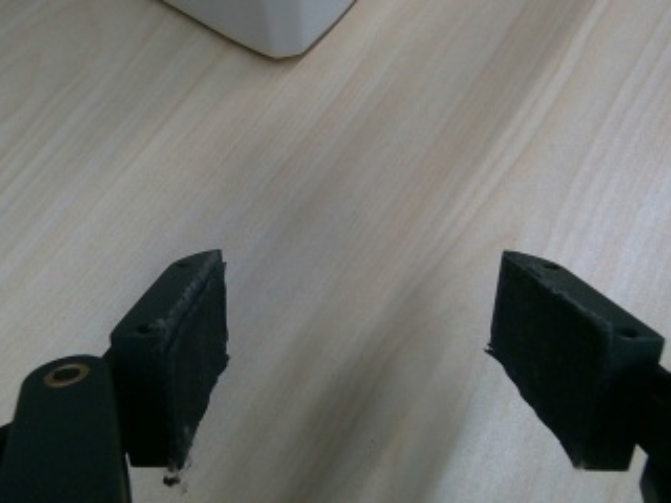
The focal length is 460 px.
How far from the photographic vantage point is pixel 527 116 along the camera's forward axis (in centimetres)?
16.1

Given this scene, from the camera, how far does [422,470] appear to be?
128 millimetres

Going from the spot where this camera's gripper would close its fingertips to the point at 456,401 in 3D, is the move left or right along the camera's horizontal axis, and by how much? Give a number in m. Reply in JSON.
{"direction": "right", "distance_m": 0.029}

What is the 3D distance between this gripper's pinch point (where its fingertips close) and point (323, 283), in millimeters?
32

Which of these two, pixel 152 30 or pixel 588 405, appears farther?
pixel 152 30

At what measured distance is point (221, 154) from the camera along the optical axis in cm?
15.6

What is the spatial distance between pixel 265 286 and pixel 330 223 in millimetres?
29

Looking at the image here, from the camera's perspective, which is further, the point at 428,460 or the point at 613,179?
the point at 613,179

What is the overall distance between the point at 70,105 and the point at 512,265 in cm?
15.9

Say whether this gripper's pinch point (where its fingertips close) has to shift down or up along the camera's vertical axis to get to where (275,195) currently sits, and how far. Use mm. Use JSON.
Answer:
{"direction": "up", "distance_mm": 25}

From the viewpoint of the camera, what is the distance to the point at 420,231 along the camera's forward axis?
14.8 cm

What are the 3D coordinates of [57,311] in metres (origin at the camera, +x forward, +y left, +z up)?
(0.139, 0.088, -0.019)

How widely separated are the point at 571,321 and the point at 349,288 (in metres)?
0.075

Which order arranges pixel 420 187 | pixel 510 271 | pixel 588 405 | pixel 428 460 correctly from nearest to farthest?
pixel 588 405, pixel 510 271, pixel 428 460, pixel 420 187

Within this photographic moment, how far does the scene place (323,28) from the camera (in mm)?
162

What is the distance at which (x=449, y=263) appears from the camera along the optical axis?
0.146m

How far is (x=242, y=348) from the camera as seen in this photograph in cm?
13.7

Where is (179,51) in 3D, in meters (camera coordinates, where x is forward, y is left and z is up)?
(0.168, 0.059, 0.075)

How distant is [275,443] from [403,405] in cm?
3.9

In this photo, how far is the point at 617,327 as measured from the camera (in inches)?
2.76

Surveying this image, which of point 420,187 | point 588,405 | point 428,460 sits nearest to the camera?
point 588,405

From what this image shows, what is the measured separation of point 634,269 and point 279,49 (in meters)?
0.137

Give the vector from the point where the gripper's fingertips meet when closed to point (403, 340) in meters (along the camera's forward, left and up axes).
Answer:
(0.026, -0.014, -0.021)

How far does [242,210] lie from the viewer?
0.150 metres

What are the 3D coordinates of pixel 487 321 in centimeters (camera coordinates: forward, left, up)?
(14.1, -4.6, -2.2)

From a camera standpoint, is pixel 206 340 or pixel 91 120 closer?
pixel 206 340
